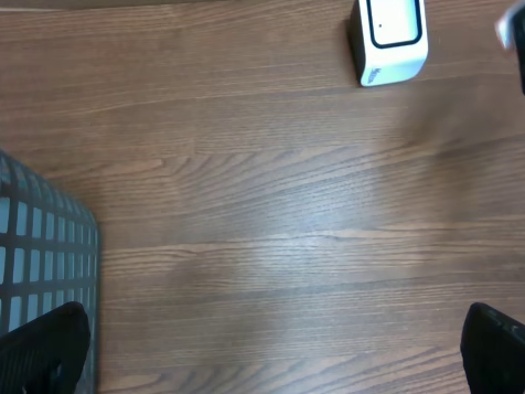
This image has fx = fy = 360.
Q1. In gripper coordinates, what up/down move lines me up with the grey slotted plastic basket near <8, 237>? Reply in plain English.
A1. In the tool frame, the vertical correction needed to align with the grey slotted plastic basket near <8, 237> is 69 mm down.

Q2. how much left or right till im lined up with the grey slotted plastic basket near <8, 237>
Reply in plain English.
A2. 189 mm left to line up with the grey slotted plastic basket near <8, 237>.

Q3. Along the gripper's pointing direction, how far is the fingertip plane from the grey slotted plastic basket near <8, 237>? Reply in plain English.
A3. 148 mm forward.

